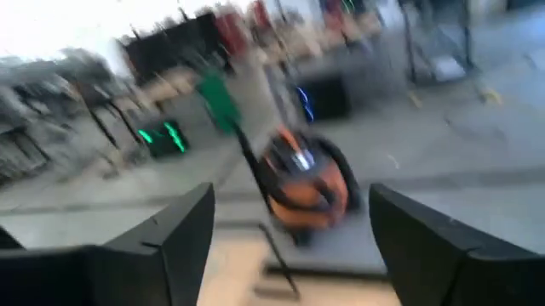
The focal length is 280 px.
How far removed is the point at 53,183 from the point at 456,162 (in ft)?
11.096

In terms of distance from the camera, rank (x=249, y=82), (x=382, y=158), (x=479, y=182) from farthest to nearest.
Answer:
(x=249, y=82) → (x=382, y=158) → (x=479, y=182)

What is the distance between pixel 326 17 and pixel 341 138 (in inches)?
47.53

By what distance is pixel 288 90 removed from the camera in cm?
283.5

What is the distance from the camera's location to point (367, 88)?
10.231 ft

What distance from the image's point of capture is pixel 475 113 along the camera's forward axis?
2211 millimetres

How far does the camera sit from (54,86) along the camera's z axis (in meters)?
2.617

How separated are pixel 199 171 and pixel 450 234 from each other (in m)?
2.419

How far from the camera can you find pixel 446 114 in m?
2.343

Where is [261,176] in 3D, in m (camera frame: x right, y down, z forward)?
(-0.053, 0.124, 1.392)

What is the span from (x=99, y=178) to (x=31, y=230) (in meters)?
0.665

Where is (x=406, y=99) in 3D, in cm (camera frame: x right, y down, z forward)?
(137.5, -53.0, 279.7)

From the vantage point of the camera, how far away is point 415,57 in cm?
323.5

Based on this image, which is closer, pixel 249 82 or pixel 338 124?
pixel 338 124

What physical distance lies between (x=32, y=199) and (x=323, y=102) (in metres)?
2.798

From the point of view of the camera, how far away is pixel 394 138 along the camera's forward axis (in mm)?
2308

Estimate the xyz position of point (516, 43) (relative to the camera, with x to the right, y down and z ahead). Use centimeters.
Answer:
(267.2, -117.9, 298.3)

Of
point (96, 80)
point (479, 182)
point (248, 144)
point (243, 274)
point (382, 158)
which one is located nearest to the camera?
point (243, 274)

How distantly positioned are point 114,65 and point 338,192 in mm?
2386

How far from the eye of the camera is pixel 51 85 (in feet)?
8.557

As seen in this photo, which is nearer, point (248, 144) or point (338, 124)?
point (248, 144)

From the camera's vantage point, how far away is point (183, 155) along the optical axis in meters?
2.706

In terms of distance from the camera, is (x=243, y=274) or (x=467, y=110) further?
(x=467, y=110)
